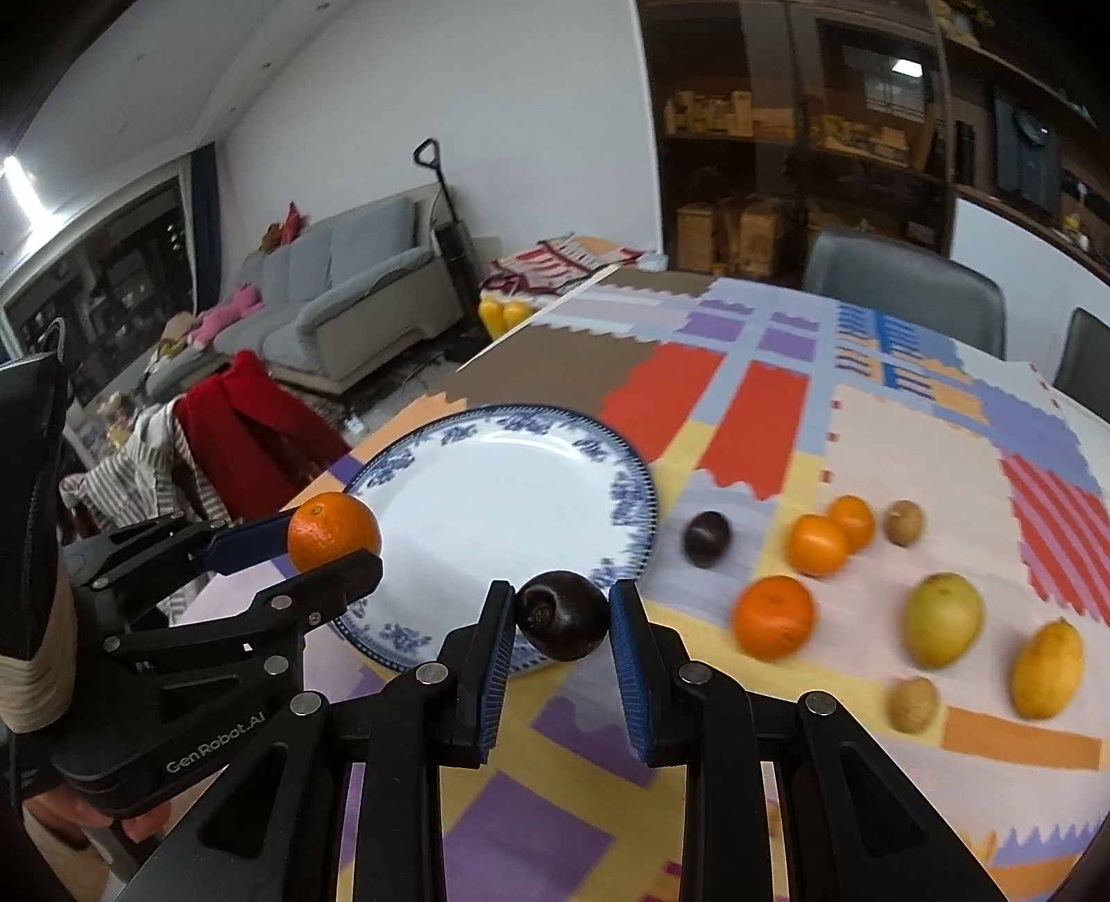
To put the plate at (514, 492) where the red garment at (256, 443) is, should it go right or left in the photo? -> left
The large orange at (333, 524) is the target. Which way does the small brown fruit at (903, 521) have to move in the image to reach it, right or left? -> left
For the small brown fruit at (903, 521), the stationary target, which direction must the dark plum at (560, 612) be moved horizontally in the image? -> right
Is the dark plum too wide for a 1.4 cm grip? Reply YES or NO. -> YES
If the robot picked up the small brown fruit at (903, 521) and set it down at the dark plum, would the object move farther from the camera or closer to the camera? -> closer
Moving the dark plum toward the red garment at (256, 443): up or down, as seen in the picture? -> up
